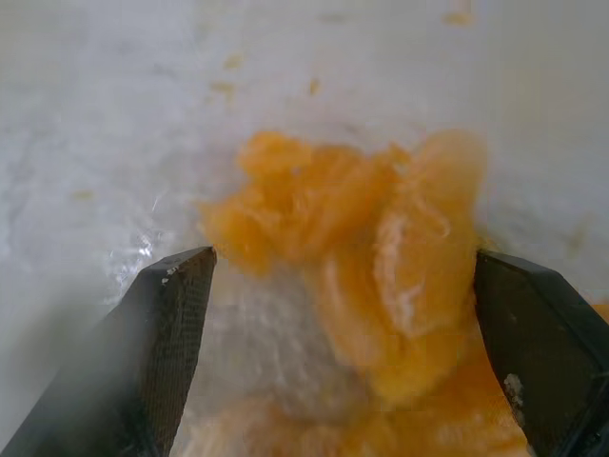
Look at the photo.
Check whether the distance from the camera to the orange segments at (381, 287) is below 2 inches. (yes/no) Answer: No
Could you estimate how far the spot at pixel (274, 440) is from the camera? Answer: 3.5 inches
Pick the nearer of the spot at pixel (29, 112) and the spot at pixel (392, 413). Answer: The spot at pixel (392, 413)
the depth at the spot at pixel (434, 345)? Answer: 3.3 inches
